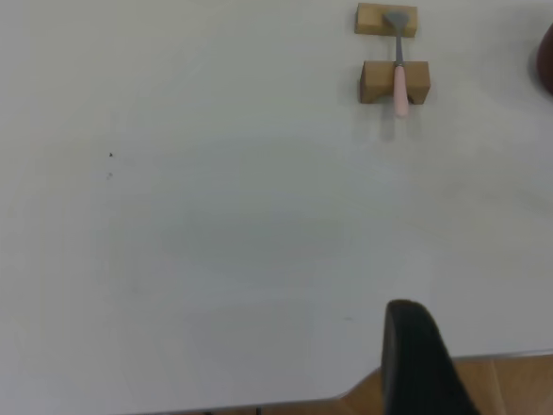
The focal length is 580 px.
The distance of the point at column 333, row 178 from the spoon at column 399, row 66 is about 117 mm.
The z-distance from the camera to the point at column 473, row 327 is 456 mm.
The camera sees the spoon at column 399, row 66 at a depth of 520 mm.
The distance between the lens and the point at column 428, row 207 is 502 mm.
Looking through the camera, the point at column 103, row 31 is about 591 mm away.
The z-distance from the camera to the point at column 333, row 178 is 516 mm.
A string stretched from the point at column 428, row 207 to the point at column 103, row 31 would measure 366 mm.
